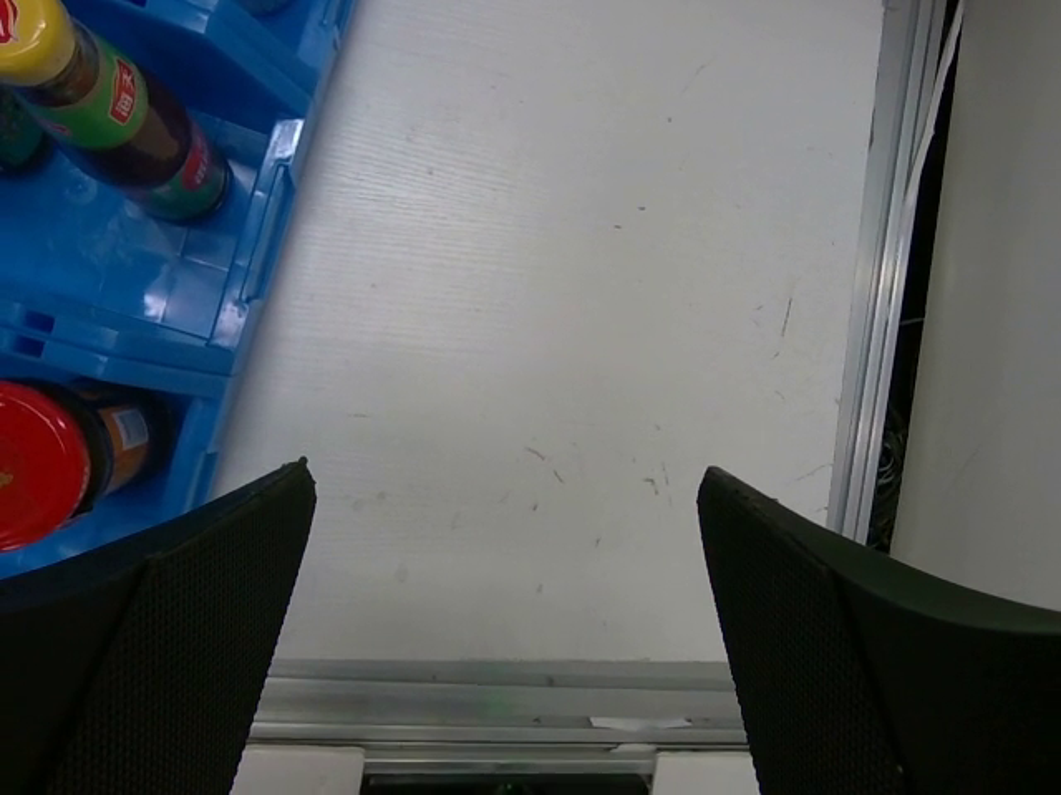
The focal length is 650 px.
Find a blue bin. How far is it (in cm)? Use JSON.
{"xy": [120, 297], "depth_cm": 36.9}
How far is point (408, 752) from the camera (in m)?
0.427
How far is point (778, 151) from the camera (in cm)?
46.2
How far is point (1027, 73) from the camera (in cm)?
47.9
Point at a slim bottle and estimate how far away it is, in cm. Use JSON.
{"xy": [116, 120], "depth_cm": 24.3}
